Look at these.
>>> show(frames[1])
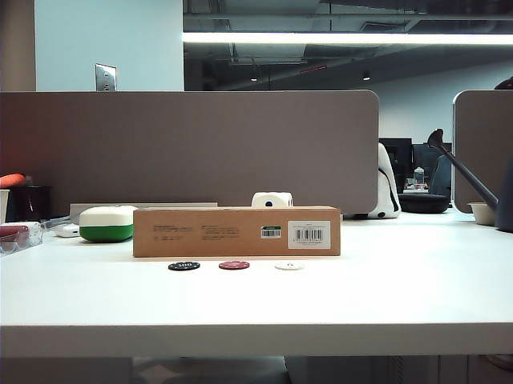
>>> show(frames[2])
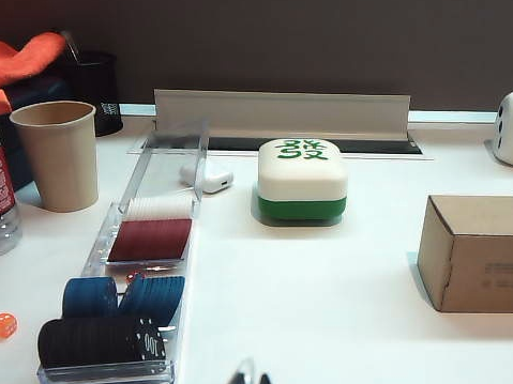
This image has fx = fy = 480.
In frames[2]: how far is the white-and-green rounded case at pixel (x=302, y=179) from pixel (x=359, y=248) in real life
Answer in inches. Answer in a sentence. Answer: The distance from pixel (x=359, y=248) to the white-and-green rounded case at pixel (x=302, y=179) is 3.2 inches.
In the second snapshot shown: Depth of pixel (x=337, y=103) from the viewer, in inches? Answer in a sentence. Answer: Pixel (x=337, y=103) is at a depth of 27.6 inches.
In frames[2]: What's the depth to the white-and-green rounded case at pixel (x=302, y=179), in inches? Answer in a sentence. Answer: The distance from the camera to the white-and-green rounded case at pixel (x=302, y=179) is 17.6 inches.
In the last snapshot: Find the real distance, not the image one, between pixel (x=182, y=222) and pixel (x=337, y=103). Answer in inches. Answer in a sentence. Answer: The 3D distance between pixel (x=182, y=222) and pixel (x=337, y=103) comes to 14.8 inches.
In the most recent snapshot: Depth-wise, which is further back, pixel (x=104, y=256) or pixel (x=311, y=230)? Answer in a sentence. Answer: Of the pair pixel (x=104, y=256) and pixel (x=311, y=230), the one farther out is pixel (x=311, y=230).
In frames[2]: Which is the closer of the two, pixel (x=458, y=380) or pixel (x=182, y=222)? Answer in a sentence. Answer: Between pixel (x=458, y=380) and pixel (x=182, y=222), the one that comes first in depth is pixel (x=458, y=380).
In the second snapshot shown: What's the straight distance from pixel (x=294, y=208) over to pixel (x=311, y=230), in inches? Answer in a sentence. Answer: The estimated distance from pixel (x=311, y=230) to pixel (x=294, y=208) is 1.1 inches.
